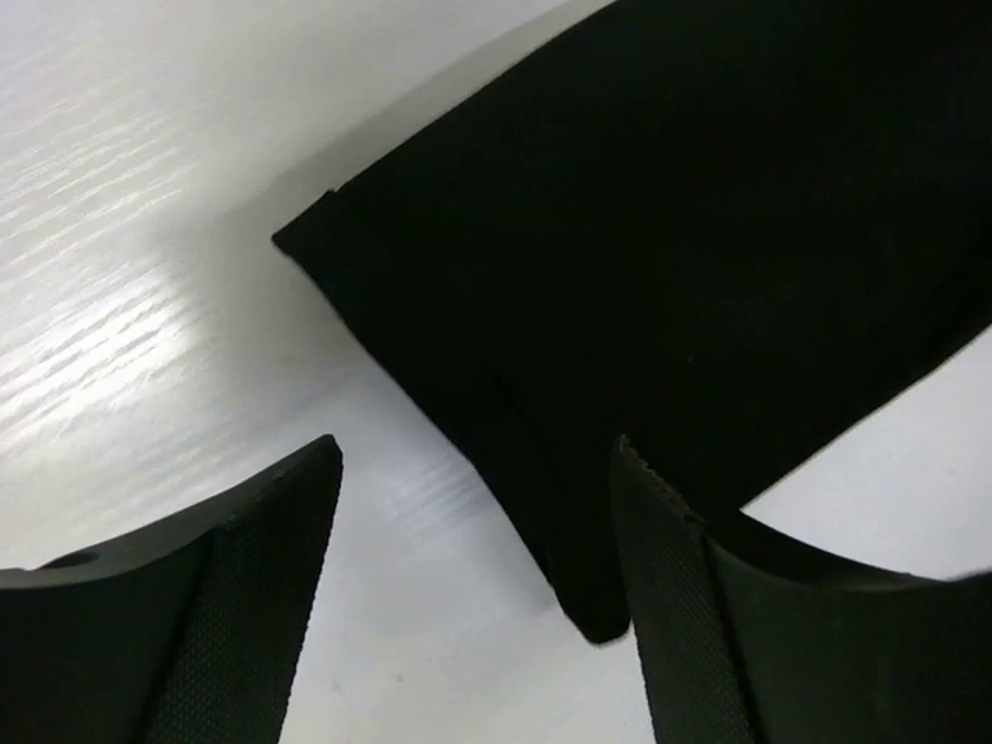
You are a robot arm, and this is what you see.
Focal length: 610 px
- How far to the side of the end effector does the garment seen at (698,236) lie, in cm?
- My estimate is 7.3 cm right.
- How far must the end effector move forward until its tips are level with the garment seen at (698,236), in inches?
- Approx. 3.4 in.
